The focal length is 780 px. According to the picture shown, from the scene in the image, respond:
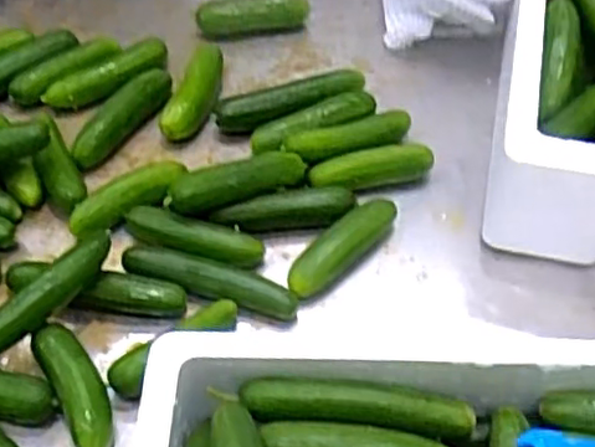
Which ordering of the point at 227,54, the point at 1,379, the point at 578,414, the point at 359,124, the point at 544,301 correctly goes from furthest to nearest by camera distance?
the point at 227,54 → the point at 359,124 → the point at 544,301 → the point at 1,379 → the point at 578,414

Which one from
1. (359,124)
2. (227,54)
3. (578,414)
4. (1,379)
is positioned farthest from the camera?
(227,54)

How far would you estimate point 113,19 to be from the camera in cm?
85.2

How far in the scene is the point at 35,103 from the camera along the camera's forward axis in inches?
29.71

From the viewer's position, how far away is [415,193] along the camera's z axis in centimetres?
71.8

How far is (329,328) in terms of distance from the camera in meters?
0.630

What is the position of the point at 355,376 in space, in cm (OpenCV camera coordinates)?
(3.6, 9.5, 48.2)

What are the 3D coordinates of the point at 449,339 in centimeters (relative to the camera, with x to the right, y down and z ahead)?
(12.2, 9.3, 62.4)

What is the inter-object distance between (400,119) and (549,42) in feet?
0.483

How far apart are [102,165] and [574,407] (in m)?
0.465

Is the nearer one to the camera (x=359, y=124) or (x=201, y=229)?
(x=201, y=229)

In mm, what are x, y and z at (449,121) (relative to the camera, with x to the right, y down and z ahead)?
(150, -102, 774)

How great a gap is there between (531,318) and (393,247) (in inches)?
5.04

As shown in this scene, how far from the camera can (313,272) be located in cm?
63.5

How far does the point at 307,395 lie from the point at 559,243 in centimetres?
28.5

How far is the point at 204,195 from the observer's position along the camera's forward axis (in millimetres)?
640

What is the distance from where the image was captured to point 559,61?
662mm

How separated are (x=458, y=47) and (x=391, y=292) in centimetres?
31.4

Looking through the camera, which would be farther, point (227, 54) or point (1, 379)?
point (227, 54)

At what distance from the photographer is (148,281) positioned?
63.3 centimetres

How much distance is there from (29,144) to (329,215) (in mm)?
262

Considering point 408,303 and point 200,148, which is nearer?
point 408,303

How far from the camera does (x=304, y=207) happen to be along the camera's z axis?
2.174 ft
